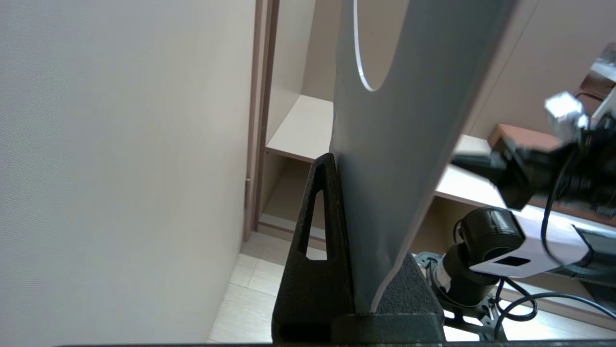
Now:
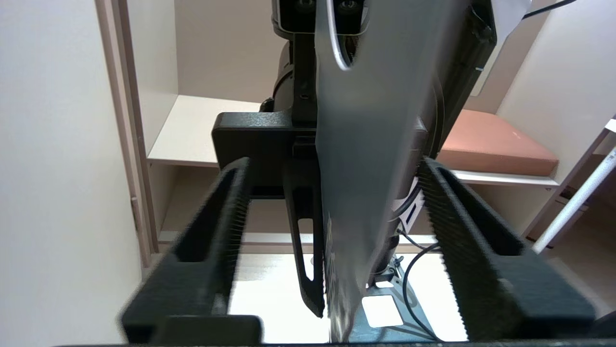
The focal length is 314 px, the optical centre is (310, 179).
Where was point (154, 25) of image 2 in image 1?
[293, 30]
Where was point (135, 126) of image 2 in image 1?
[262, 117]
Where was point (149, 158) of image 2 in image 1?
[267, 147]
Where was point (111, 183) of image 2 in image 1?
[235, 163]
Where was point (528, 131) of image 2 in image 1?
out of view
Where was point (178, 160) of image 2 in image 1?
[290, 153]
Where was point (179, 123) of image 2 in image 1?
[296, 120]
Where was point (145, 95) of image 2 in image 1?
[275, 91]
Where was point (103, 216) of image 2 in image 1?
[224, 189]
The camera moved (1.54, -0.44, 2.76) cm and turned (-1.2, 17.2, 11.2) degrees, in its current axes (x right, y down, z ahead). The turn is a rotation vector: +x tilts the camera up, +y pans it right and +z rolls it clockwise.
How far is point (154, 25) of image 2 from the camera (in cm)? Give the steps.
In image 1: (293, 30)
Lens distortion: small
Without the rotation = (293, 30) rotated by (1.2, -17.2, -11.2) degrees = (161, 26)
Disparity in x = 161 - 154 = 7 px, too small to triangulate
Depth by eye: about 92.2 cm
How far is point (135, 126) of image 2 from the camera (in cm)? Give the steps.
In image 1: (262, 117)
Lens distortion: small
Without the rotation = (262, 117) rotated by (1.2, -17.2, -11.2) degrees = (144, 125)
Disparity in x = 144 - 135 = 9 px, too small to triangulate
Depth by eye: about 85.7 cm
